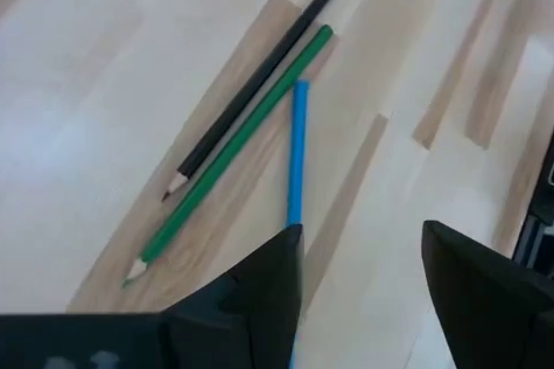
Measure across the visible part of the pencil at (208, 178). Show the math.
Real size ~ 17.3 cm
Edges: (128, 282), (328, 25)
Size in the image = sqrt((328 - 128)**2 + (282 - 25)**2) = 326 px
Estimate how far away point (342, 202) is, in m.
0.221
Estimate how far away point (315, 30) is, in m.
0.225
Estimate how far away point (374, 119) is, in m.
0.235
